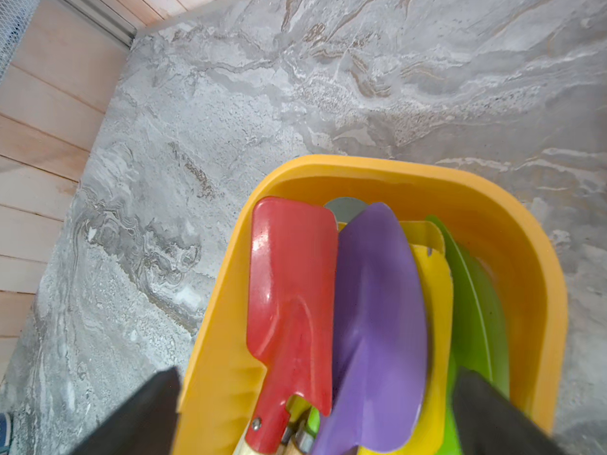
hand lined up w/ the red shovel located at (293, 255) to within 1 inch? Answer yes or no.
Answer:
yes
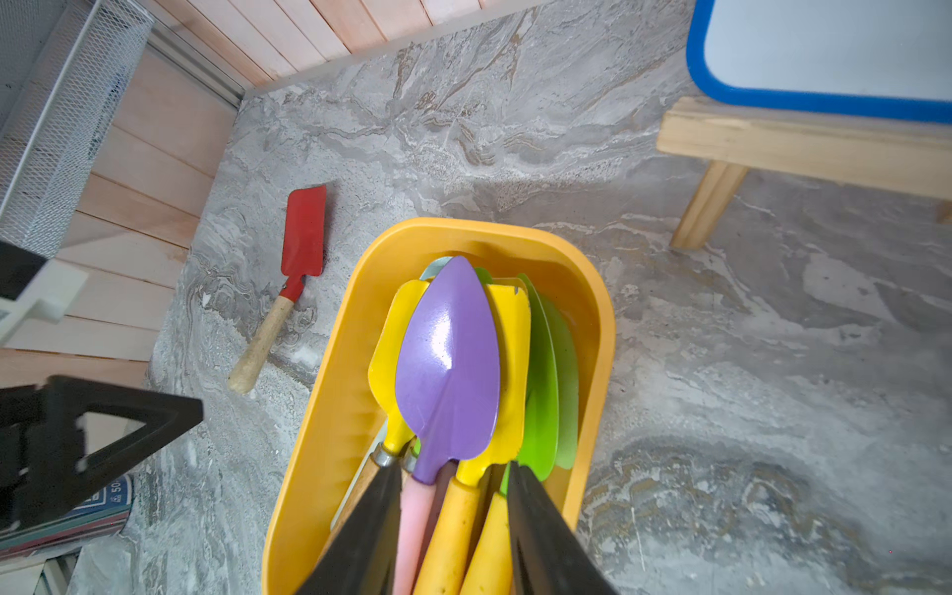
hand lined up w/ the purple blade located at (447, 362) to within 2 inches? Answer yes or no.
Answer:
yes
